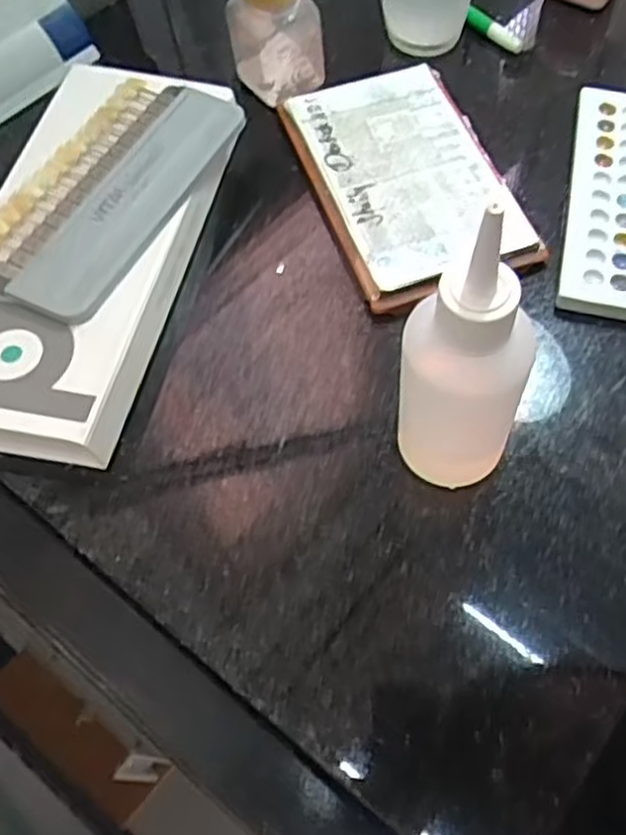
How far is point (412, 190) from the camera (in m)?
0.386
